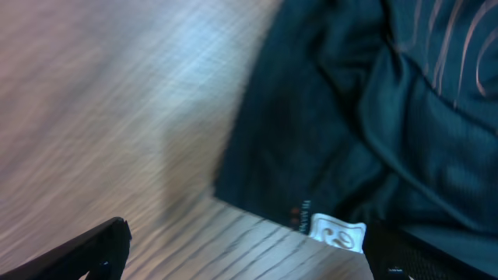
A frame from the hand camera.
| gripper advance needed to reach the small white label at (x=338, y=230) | 4.9 cm |
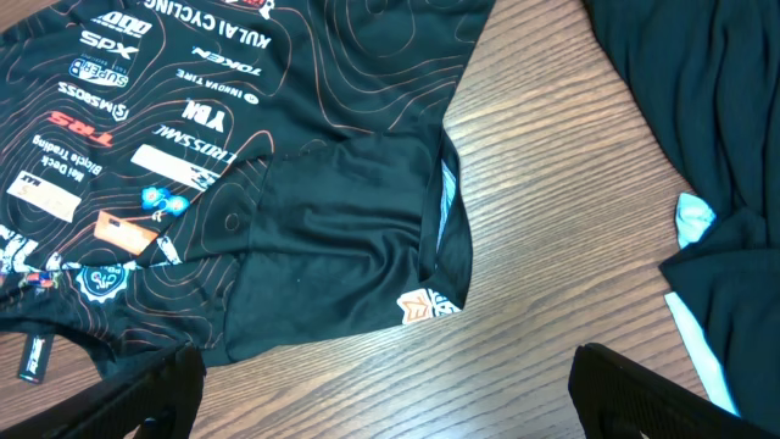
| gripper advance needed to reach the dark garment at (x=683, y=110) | 23.3 cm |
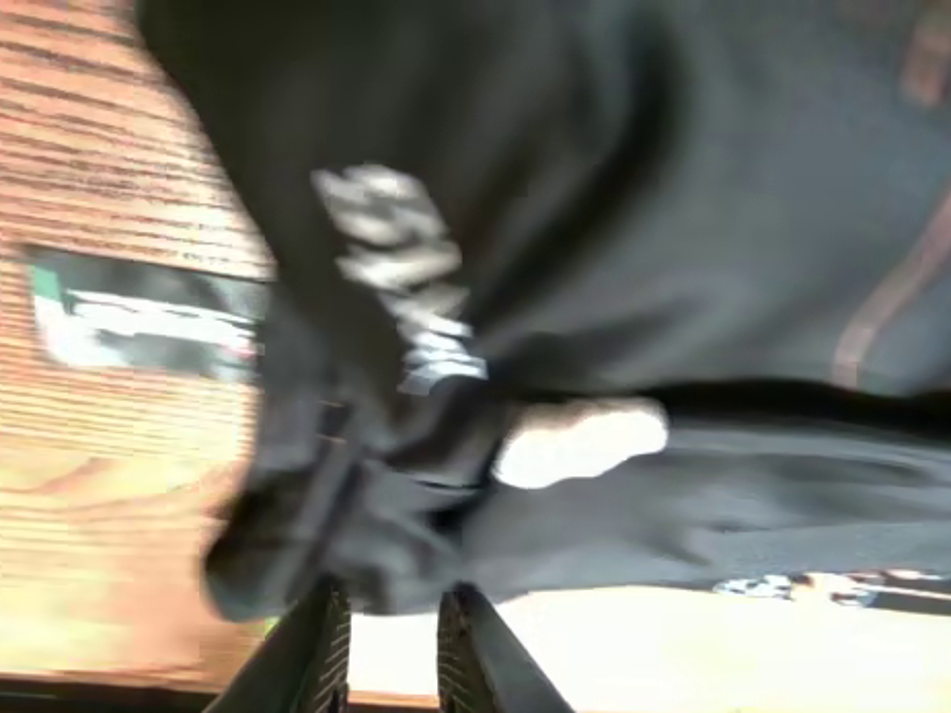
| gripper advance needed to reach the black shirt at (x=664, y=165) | 3.7 cm |
